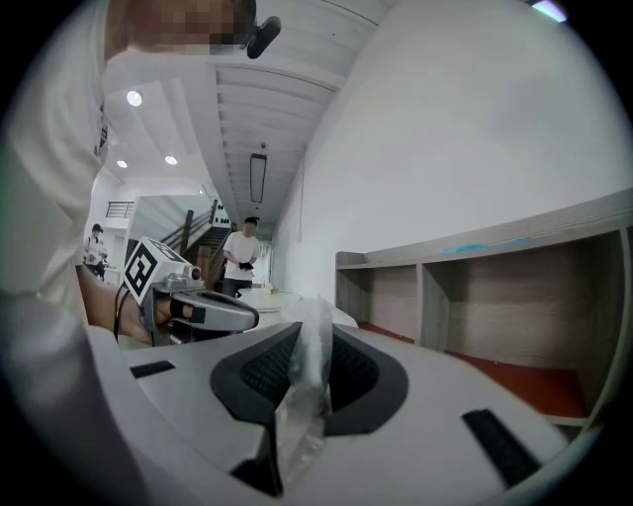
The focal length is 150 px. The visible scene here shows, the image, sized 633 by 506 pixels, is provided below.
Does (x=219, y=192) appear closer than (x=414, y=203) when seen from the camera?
No

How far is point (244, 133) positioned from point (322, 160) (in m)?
1.30

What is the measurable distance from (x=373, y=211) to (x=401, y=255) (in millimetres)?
229

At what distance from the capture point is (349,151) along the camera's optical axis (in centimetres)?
77.8

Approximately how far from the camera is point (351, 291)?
1.746ft

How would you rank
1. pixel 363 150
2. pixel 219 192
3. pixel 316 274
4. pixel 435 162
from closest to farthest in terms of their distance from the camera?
1. pixel 435 162
2. pixel 363 150
3. pixel 316 274
4. pixel 219 192

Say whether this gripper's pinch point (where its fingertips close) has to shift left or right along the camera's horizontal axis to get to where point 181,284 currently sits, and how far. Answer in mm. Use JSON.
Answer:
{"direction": "left", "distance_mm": 177}

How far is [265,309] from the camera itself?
2.848ft

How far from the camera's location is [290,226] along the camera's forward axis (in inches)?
87.68

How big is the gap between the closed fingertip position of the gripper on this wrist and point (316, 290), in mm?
964

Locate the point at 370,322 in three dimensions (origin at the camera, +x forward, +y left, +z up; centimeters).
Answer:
(50.5, -19.6, -27.4)

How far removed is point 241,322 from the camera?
0.519ft

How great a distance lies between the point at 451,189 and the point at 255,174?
218.3 cm

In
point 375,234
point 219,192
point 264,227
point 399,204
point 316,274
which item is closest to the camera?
point 399,204

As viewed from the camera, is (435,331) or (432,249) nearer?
(435,331)

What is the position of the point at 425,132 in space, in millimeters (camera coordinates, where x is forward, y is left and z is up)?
(337, -342, 368)

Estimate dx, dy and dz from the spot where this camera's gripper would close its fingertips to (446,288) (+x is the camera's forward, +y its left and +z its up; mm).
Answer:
(154, -288, -32)

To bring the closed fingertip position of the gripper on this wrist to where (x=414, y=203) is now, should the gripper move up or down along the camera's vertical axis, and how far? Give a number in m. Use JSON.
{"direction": "up", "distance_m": 0.193}

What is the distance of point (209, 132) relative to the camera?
127.3 centimetres

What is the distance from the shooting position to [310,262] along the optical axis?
1.23 meters

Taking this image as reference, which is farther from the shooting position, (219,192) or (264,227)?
(264,227)

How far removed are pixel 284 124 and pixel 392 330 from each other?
2182 mm

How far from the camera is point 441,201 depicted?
0.32 metres

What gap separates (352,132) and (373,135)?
24.9cm

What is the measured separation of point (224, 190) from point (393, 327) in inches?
128.71

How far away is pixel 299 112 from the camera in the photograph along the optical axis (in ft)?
4.38

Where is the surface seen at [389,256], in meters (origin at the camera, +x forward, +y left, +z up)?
(0.464, -0.236, -0.024)
